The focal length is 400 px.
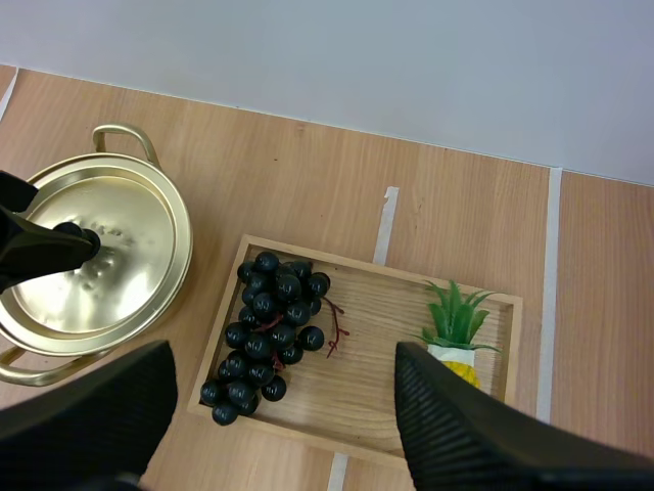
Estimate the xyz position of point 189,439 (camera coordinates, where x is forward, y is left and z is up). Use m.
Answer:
(0.341, 0.121, -0.165)

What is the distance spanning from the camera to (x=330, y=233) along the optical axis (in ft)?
1.304

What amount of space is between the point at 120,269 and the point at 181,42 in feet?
0.708

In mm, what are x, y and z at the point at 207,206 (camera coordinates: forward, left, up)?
(409, 126, 45)

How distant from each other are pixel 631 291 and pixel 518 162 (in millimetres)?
165

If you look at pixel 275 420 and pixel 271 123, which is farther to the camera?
pixel 271 123

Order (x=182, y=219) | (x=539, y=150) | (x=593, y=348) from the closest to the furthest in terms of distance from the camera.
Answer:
(x=182, y=219)
(x=593, y=348)
(x=539, y=150)

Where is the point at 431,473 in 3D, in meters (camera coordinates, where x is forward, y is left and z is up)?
(0.084, -0.022, -0.048)

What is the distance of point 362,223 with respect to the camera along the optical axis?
1.312ft

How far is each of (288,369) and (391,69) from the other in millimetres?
276

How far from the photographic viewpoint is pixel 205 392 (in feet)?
1.053

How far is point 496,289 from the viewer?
14.83 inches

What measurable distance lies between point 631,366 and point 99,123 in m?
0.591

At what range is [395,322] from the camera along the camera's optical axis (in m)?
0.361

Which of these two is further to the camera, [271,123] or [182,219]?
[271,123]

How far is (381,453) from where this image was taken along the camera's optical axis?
0.320 meters

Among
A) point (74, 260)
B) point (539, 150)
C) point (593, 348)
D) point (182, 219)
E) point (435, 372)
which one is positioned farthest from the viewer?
point (539, 150)

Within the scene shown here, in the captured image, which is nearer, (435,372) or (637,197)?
(435,372)

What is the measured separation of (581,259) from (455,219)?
0.418ft

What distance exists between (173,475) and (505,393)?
28.9cm

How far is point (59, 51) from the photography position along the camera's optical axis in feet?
1.374

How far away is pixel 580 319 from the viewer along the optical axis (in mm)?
367

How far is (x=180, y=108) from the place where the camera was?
44.6 centimetres
